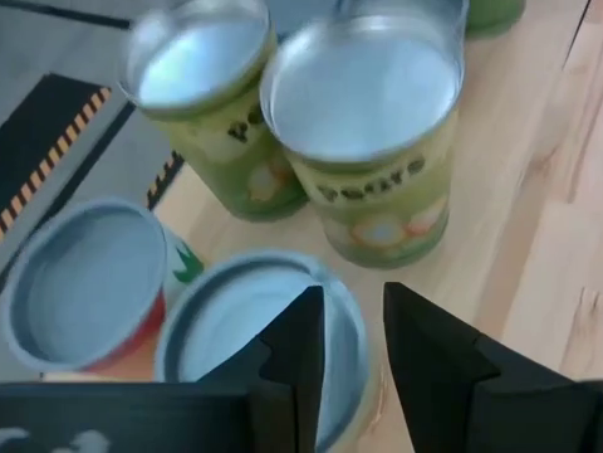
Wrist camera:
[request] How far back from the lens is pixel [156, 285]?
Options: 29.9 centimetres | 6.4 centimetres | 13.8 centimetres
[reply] 13.8 centimetres
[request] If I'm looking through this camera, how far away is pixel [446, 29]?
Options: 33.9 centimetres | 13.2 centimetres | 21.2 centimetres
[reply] 13.2 centimetres
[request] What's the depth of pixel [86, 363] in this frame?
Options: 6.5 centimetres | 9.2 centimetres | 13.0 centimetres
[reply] 13.0 centimetres
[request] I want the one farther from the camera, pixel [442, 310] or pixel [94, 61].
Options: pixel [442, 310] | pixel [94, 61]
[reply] pixel [94, 61]
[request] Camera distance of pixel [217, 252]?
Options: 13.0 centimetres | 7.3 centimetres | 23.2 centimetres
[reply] 23.2 centimetres
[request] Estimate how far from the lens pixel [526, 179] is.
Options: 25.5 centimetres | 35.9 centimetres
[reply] 35.9 centimetres
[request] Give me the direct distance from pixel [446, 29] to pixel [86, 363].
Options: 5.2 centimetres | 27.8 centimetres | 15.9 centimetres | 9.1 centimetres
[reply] 15.9 centimetres
